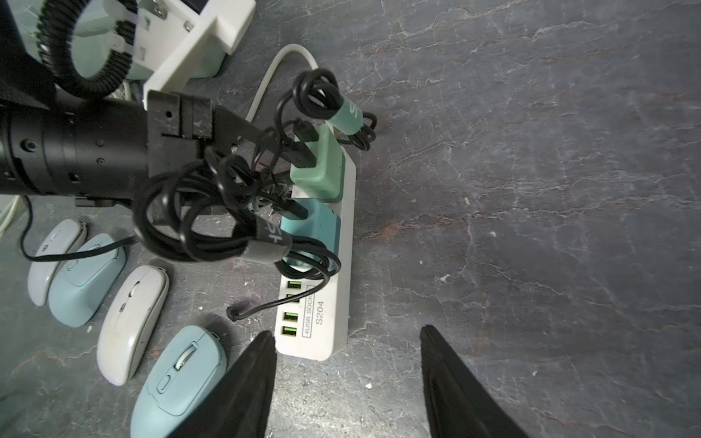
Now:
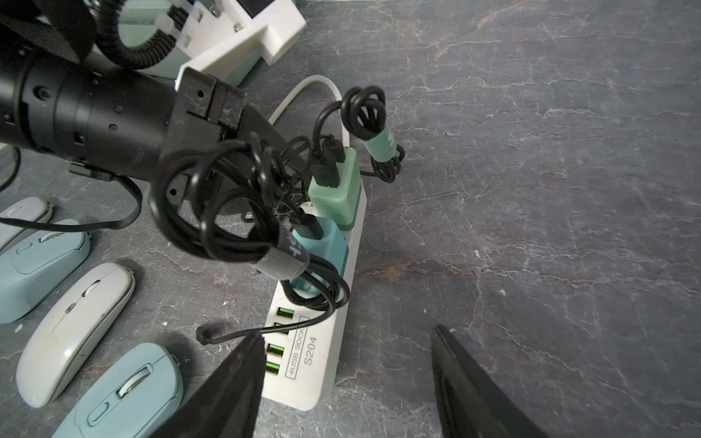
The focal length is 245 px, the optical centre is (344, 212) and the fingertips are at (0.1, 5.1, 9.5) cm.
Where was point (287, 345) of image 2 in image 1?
[299, 311]
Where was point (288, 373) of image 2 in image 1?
[305, 334]
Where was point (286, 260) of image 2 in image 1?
[268, 248]
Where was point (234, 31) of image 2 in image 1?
[186, 31]
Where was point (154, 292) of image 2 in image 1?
[186, 283]
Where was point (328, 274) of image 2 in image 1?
[314, 250]
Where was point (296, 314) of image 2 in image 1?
[303, 284]
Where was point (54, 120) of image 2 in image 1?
[48, 167]
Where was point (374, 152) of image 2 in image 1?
[341, 127]
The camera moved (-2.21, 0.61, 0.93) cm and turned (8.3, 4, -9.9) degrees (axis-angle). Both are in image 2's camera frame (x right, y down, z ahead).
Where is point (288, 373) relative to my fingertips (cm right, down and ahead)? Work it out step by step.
In image 1: (305, 334)
Lens distortion: small
With the camera's turn undone = (305, 334) rotated by (-8.3, -4, 9.9) degrees = (257, 373)
Shift in x = 257 - 288 = -31 px
Pixels from centre = 257 - 344 = -87 px
Depth = (focal length * move right - pixels from centre * move ahead) / shift = (245 * (-2.21) - (-87) * 0.93) / (-31) = (-541.45 - (-80.91)) / (-31) = -460.54 / (-31) = 14.9 cm
Right of the camera ≈ -3.3 cm
Down from the camera ≈ 9.2 cm
From the fingertips = (right, down, depth) - fingertips = (-3.3, 9.2, 14.9) - (0.1, 5.1, 9.5) = (-3.4, 4.1, 5.4) cm
If I closed now, would that point be between the fingertips? no
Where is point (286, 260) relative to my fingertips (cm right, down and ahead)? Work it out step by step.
In image 1: (268, 248)
Lens distortion: small
With the camera's turn undone = (268, 248) rotated by (-8.3, -4, 9.9) degrees = (238, 270)
Shift in x = 238 - 286 = -48 px
Pixels from centre = 238 - 344 = -106 px
Depth = (focal length * move right - pixels from centre * move ahead) / shift = (245 * (-2.21) - (-106) * 0.93) / (-48) = (-541.45 - (-98.58)) / (-48) = -442.87 / (-48) = 9.2 cm
Right of the camera = (x - centre x) * depth / focal length = (286 - 344) * 9.2 / 245 = -2.2 cm
Down from the camera = (y - centre y) * depth / focal length = (260 - 212) * 9.2 / 245 = 1.8 cm
From the fingertips = (right, down, depth) - fingertips = (-2.2, 1.8, 9.2) - (0.1, 5.1, 9.5) = (-2.3, -3.3, -0.3) cm
If I closed now, would that point be between the fingertips? no
